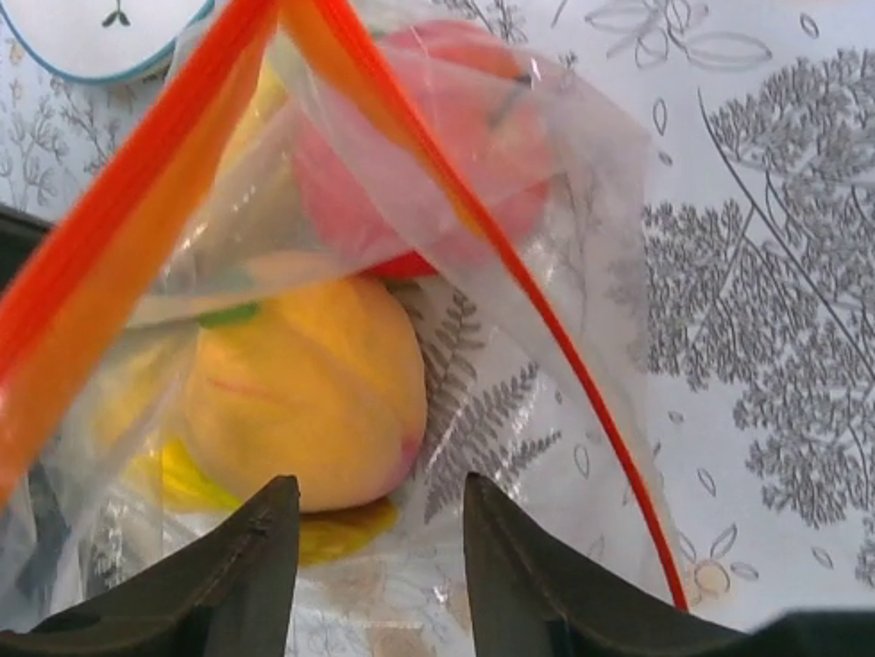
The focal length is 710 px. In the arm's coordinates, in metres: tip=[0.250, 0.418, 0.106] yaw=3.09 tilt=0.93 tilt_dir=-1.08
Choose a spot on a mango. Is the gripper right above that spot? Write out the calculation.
Mango: at (305, 391)
Spot straight below the gripper: (541, 435)
Gap right in the picture: about -0.043 m
Gap up in the picture: about 0.017 m
Picture right, in the arm's axes = (cos(yaw), sin(yaw)) = (cos(3.09), sin(3.09)) = (-0.999, 0.052)
Picture up, in the arm's axes = (-sin(yaw), cos(yaw)) = (-0.052, -0.999)
Move = gap right * picture right + gap up * picture up = -0.043 * (-0.999, 0.052) + 0.017 * (-0.052, -0.999) = (0.042, -0.019) m
New position = tip + move = (0.250, 0.418) + (0.042, -0.019) = (0.292, 0.399) m
Distance to move = sqrt(0.042^2 + (-0.019)^2) = 0.046 m
Lined up (within 0.02 m)? 0.046 >= 0.02, so no
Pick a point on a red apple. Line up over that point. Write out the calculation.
Red apple: at (496, 140)
Spot straight below the gripper: (541, 435)
Gap right in the picture: about 0.004 m
Gap up in the picture: about 0.080 m
Picture right, in the arm's axes = (cos(yaw), sin(yaw)) = (cos(3.09), sin(3.09)) = (-0.999, 0.052)
Picture up, in the arm's axes = (-sin(yaw), cos(yaw)) = (-0.052, -0.999)
Move = gap right * picture right + gap up * picture up = 0.004 * (-0.999, 0.052) + 0.080 * (-0.052, -0.999) = (-0.008, -0.080) m
New position = tip + move = (0.250, 0.418) + (-0.008, -0.080) = (0.242, 0.338) m
Distance to move = sqrt((-0.008)^2 + (-0.080)^2) = 0.080 m
Already lined up (within 0.02 m)? 0.080 >= 0.02, so no
